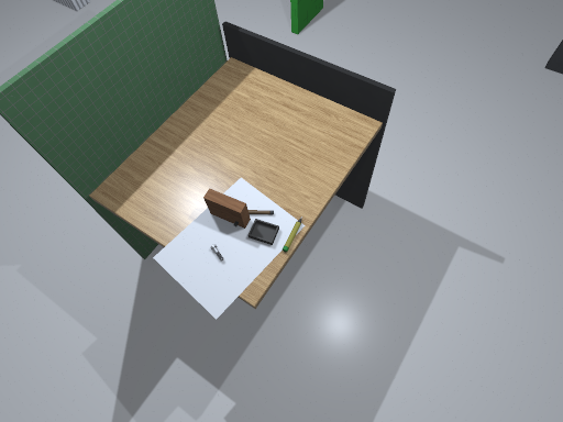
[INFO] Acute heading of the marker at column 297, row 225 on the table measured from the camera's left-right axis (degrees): 64
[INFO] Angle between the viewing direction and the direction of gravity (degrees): 29
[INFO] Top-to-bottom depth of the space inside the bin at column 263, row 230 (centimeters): 1.6
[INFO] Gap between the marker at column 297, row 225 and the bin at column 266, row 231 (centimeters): 3.6
